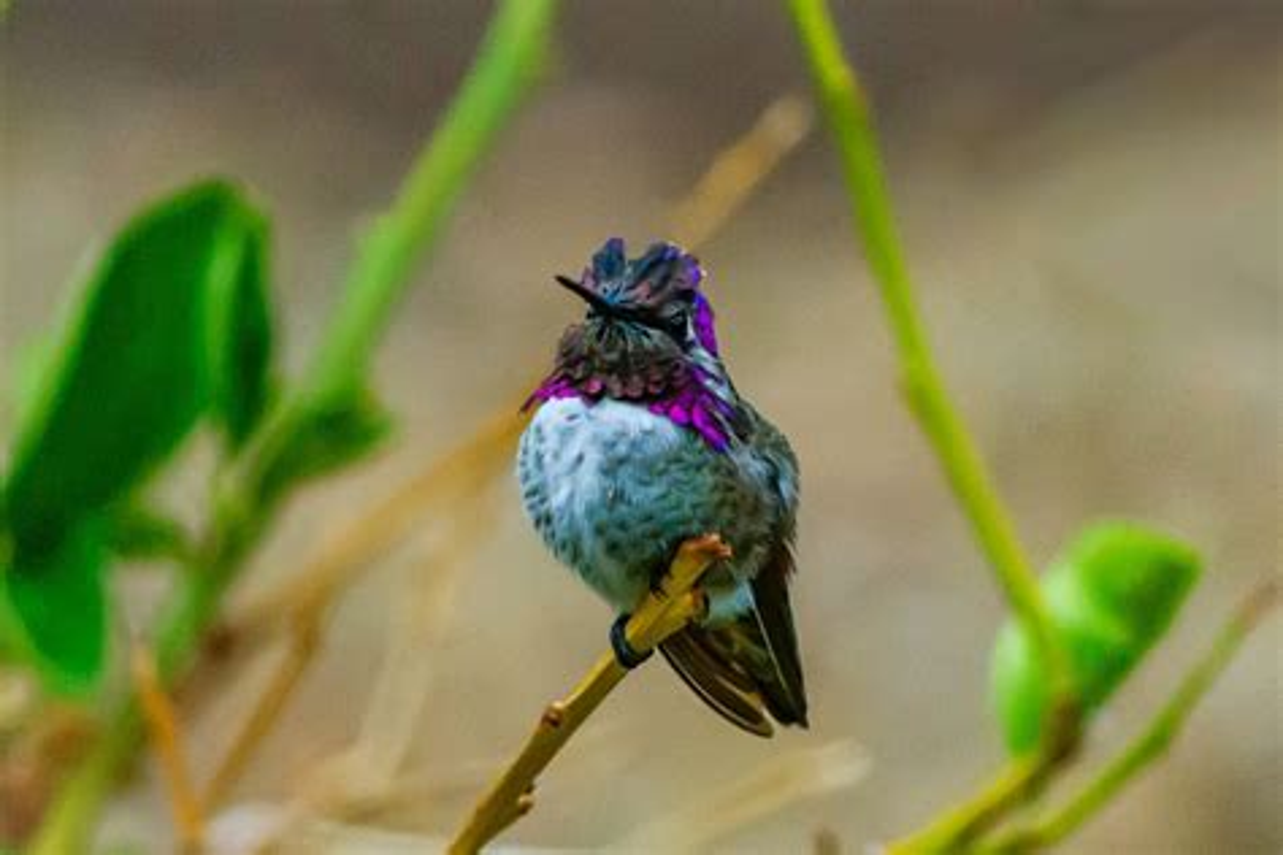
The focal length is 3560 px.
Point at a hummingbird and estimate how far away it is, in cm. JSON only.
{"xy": [669, 477], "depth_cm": 44.1}
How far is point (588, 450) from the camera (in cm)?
44.2
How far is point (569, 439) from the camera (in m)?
0.45
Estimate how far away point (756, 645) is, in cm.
47.6
